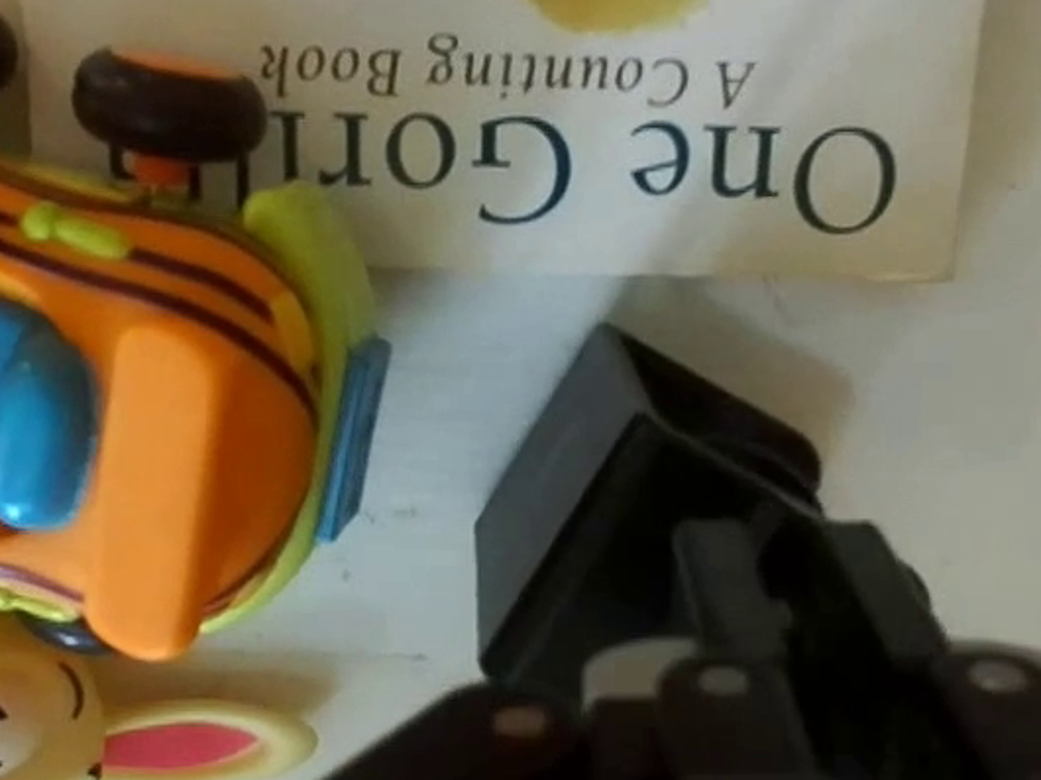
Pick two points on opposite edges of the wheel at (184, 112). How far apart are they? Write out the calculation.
Physical span ≈ 2.8 cm
Opposite edges: (71, 91), (264, 128)
Span in pixels = √((264 − 71)² + (128 − 91)²) = 197 px
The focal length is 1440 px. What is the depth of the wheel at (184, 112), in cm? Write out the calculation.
Depth = focal length × physical span ÷ span in pixels = 1440 × 2.8 ÷ 197 = 20.5 cm
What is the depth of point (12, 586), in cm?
21.2
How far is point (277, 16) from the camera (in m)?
0.23
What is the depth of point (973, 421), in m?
0.27
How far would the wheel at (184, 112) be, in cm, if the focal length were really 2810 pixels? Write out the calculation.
Depth = focal length × physical span ÷ span in pixels = 2810 × 2.8 ÷ 197 = 39.9 cm
